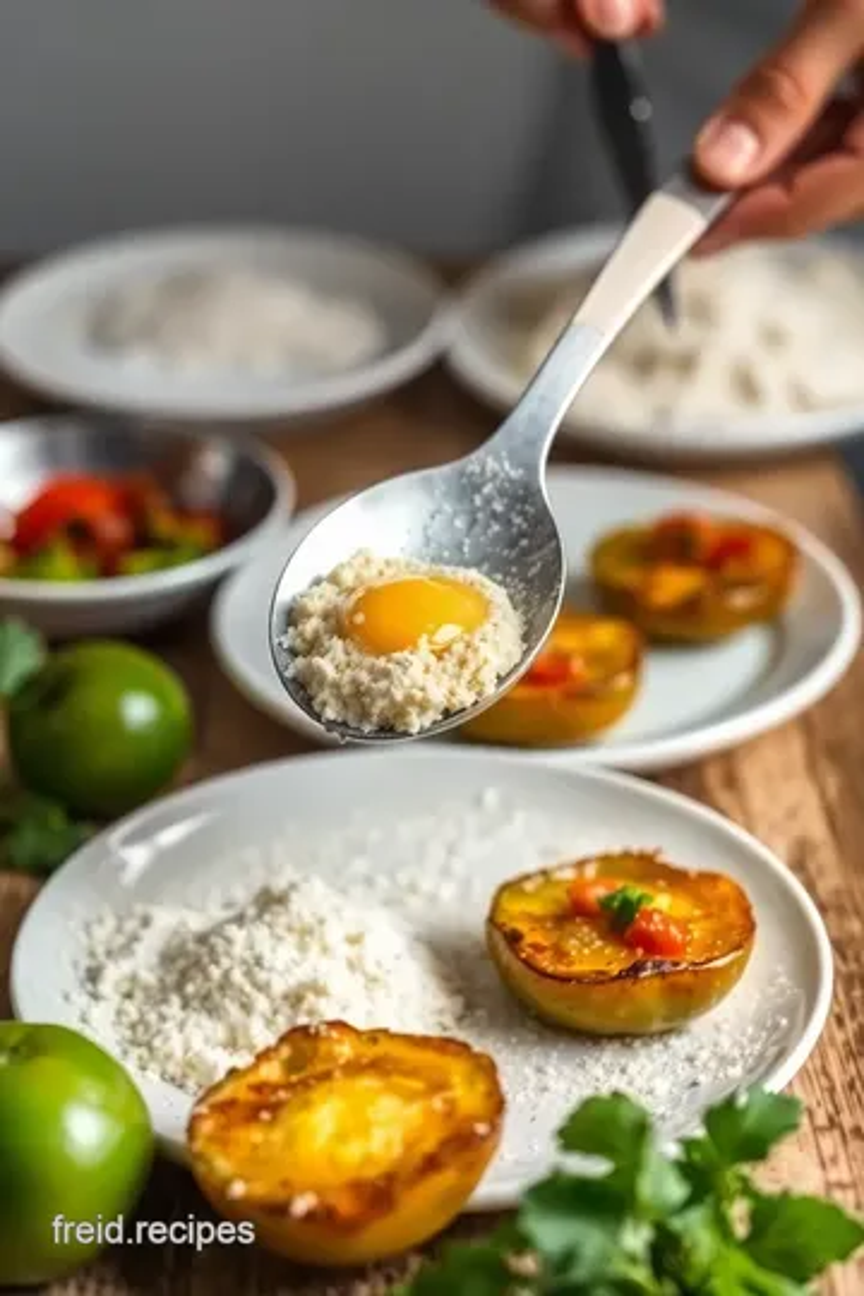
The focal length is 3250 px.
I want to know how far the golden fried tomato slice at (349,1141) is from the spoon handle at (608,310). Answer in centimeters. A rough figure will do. ~27cm
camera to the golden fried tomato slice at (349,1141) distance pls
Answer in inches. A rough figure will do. ~30in
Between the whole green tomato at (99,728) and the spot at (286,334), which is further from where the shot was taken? the spot at (286,334)
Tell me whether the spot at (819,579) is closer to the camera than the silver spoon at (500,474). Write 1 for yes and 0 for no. 0
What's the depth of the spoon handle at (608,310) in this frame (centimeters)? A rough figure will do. ~91cm
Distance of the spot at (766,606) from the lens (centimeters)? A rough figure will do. ~104cm
